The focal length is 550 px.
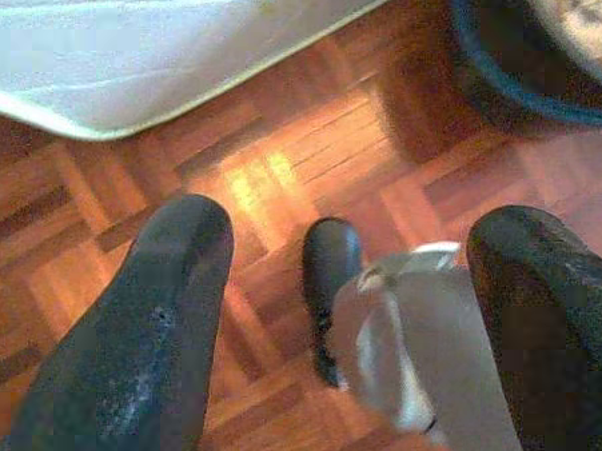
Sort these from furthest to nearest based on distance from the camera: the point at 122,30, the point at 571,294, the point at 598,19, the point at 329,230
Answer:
the point at 329,230 > the point at 598,19 > the point at 122,30 > the point at 571,294

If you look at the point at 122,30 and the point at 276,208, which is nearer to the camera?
the point at 122,30

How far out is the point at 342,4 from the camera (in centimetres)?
57.4

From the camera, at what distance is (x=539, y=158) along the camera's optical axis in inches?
25.60

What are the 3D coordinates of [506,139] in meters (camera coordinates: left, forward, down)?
(-0.252, 0.650, -0.106)

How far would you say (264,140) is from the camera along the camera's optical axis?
2.123 ft

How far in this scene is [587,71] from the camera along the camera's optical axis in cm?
37.8

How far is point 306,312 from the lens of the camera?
2.134ft

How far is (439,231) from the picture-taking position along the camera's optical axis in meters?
0.648

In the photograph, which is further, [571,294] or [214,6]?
[214,6]

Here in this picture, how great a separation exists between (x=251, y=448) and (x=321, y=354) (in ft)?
0.480

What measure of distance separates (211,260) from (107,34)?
13.57 inches

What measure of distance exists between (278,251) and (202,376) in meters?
0.567

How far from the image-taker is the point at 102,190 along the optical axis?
64.7 cm

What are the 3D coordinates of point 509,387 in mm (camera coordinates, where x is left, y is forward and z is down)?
(-35, 90, 27)

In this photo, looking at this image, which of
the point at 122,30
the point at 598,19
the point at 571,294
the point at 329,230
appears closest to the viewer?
the point at 571,294

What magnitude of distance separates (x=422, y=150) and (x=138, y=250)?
23.65 inches

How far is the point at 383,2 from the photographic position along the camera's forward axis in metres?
0.637

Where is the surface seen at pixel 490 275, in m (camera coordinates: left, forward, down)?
(-0.034, 0.096, 0.009)

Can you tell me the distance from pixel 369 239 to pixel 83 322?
0.592 meters

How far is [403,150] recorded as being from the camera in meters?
0.648

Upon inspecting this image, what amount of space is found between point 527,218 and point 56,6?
0.319m

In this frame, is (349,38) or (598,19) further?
(349,38)
